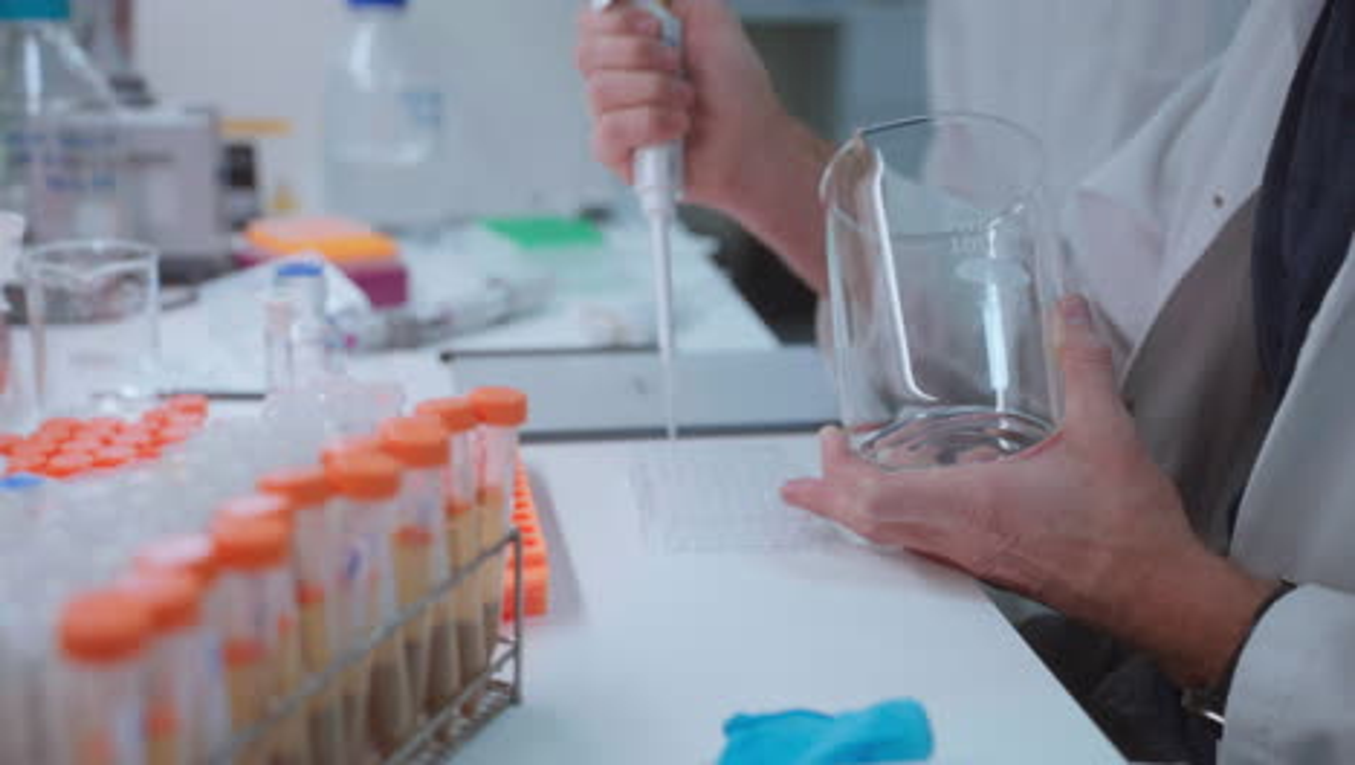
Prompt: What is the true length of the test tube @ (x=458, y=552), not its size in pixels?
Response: Estimated 0.106 m.

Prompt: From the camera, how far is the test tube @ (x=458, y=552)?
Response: Estimated at 0.708 m.

